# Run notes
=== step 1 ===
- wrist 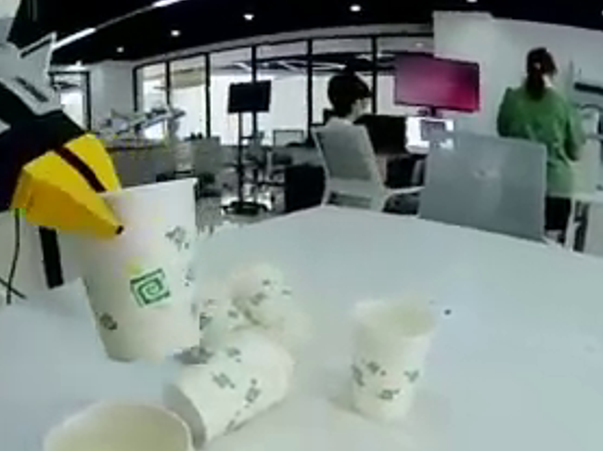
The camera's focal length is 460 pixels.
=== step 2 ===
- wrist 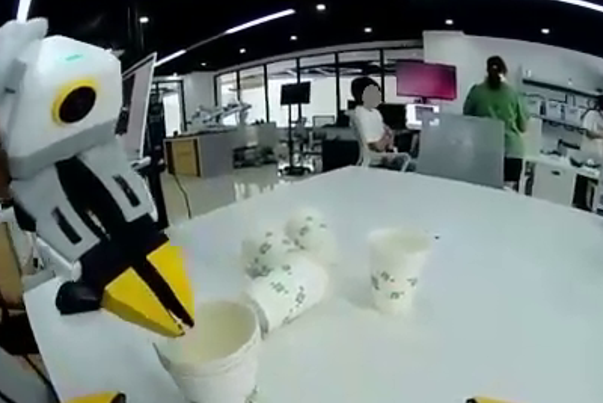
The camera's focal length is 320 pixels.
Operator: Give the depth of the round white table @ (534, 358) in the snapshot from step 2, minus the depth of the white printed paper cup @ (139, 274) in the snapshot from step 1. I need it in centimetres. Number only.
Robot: 4.8
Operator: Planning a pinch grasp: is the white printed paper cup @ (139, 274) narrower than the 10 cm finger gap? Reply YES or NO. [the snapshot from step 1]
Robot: YES
